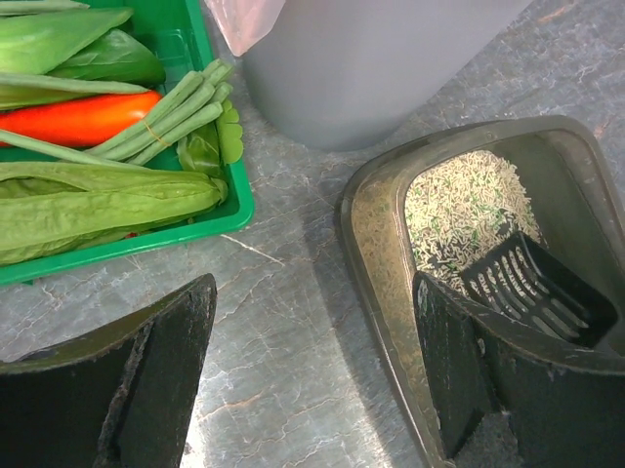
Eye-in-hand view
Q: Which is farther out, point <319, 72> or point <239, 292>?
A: point <239, 292>
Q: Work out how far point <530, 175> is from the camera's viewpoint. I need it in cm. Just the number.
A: 39.9
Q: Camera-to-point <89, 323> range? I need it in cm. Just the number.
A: 32.1
